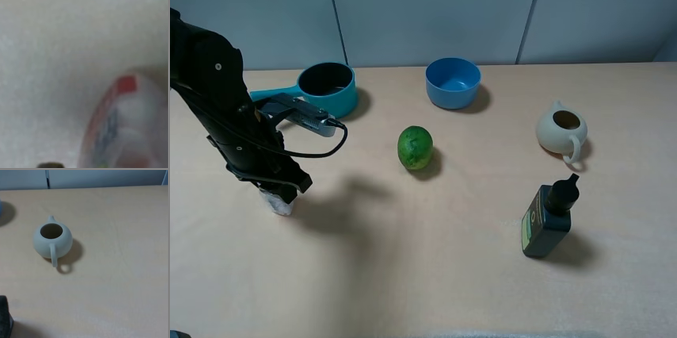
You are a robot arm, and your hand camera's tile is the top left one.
> What's the depth of point [9, 81] in this frame? Answer in a sentence.
The camera is 14.6 centimetres from point [9, 81].
> need distance point [30, 125] to point [75, 16]
Tell me briefly.
3.4 centimetres
> Would point [44, 87] be more than 6 centimetres from the camera in this shot?
yes
> What's the z-distance of point [75, 16] from the camera? Tell me briefly.
Maybe 13.7 centimetres.
